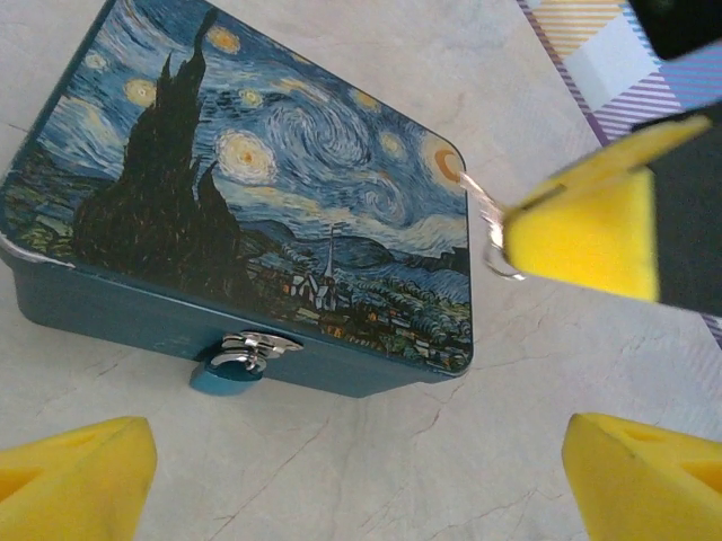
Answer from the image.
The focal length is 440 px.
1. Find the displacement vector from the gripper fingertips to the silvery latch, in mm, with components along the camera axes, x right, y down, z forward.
(-37, -9, 67)
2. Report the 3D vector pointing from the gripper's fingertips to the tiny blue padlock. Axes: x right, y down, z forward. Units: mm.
(-55, 6, 87)
